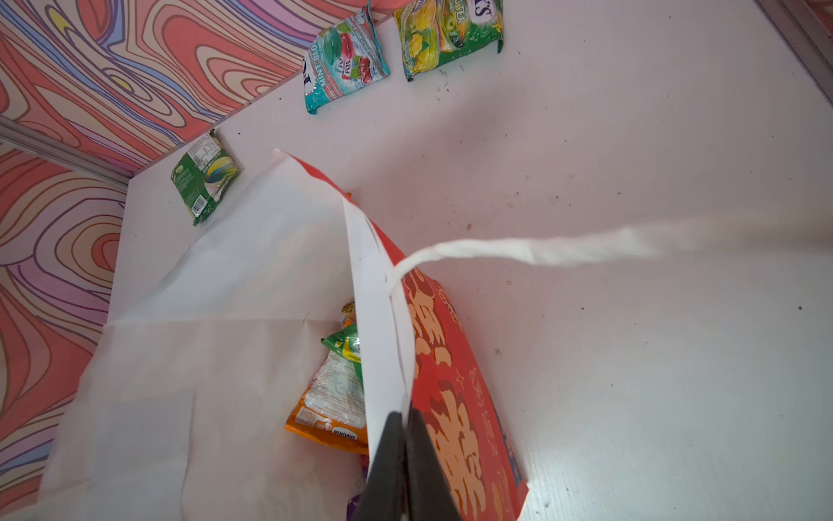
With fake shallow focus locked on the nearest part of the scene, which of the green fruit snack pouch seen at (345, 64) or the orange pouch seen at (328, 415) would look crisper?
the orange pouch
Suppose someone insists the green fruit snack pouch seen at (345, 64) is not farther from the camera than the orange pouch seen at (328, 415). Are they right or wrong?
wrong
